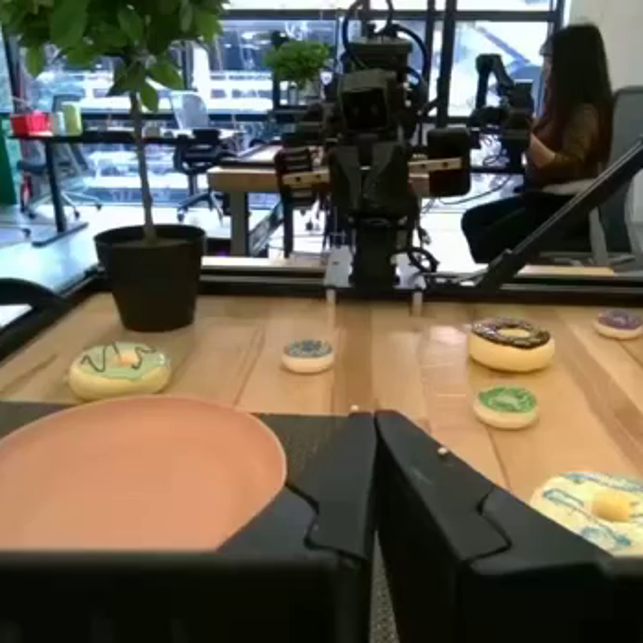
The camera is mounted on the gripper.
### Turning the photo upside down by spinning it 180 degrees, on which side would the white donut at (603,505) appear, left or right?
left

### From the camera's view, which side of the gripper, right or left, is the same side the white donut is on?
right

